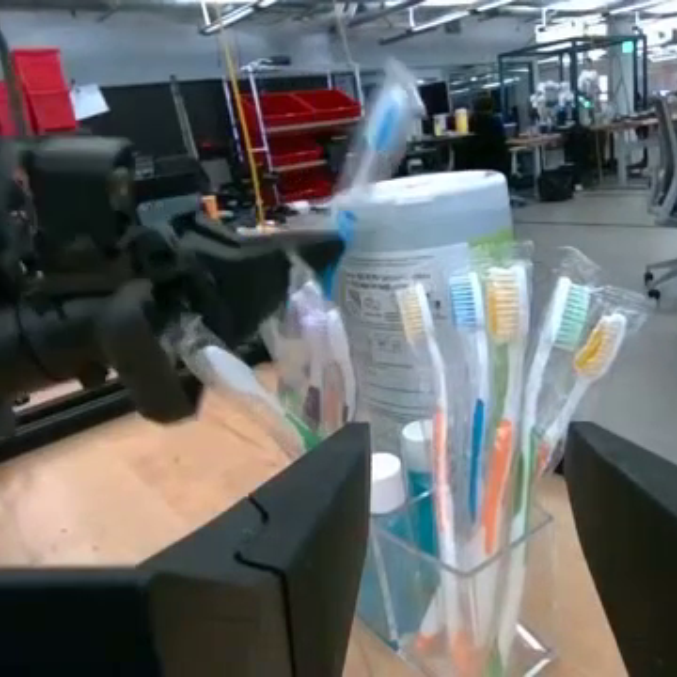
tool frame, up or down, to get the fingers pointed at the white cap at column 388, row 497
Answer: To aim directly at the white cap at column 388, row 497, the end effector must shift, in its own frame, down.
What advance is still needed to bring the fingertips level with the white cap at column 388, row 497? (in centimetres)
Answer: I'd say 14.1 centimetres.
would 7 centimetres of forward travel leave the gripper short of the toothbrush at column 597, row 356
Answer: Yes
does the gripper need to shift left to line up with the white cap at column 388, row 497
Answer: Yes
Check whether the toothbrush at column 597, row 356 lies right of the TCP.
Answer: Yes
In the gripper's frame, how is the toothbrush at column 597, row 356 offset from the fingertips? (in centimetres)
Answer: Move the gripper 6.8 centimetres right, 4.0 centimetres down and 14.0 centimetres forward.
